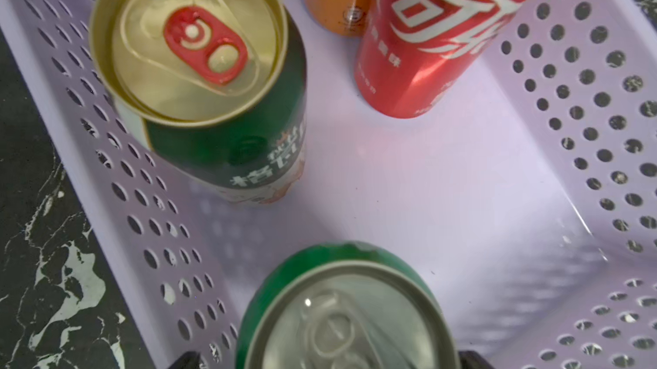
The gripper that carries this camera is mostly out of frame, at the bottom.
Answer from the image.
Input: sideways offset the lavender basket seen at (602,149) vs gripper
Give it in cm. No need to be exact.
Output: Estimate: 17 cm to the right.
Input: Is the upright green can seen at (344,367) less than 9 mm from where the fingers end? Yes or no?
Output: No
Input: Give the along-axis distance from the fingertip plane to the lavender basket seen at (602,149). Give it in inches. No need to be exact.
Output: Something like 4 in.
